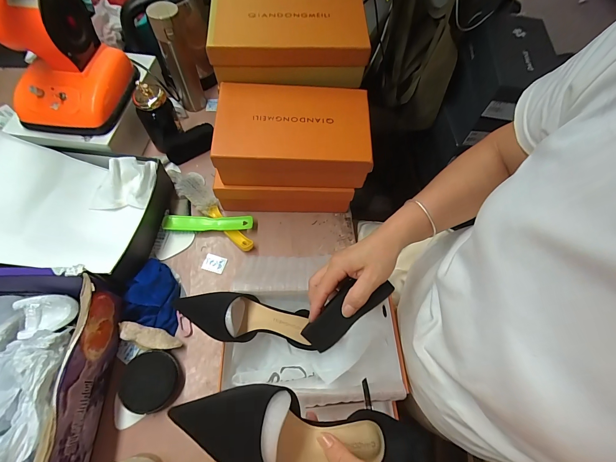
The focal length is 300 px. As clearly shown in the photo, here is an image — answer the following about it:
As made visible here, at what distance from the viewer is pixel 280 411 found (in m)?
0.277

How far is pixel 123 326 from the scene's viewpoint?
51.5cm

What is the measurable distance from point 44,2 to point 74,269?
459 millimetres

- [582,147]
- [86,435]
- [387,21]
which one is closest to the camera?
[582,147]

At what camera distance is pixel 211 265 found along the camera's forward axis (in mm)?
623

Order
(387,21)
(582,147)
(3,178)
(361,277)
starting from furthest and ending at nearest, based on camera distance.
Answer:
1. (387,21)
2. (3,178)
3. (361,277)
4. (582,147)

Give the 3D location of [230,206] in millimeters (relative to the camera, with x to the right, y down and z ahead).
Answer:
(-172, -54, 661)

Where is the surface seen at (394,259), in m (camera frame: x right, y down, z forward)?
(0.104, 0.034, 0.363)

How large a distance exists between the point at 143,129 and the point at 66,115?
5.83 inches

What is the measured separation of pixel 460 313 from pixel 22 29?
808 mm

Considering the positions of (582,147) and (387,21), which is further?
(387,21)

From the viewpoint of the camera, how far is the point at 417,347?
0.402 meters

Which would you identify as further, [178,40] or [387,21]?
[387,21]

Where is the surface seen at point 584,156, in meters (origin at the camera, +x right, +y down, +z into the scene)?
(0.200, -0.054, 0.217)

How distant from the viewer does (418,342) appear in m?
0.401

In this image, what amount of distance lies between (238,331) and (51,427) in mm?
249

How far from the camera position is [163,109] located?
0.664m

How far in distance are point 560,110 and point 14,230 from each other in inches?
32.00

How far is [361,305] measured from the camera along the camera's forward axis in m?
0.352

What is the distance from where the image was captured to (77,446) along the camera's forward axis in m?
0.431

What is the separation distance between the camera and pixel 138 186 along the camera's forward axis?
59.7 centimetres

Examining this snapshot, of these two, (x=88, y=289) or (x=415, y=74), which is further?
(x=415, y=74)

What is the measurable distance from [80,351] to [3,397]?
0.143 meters
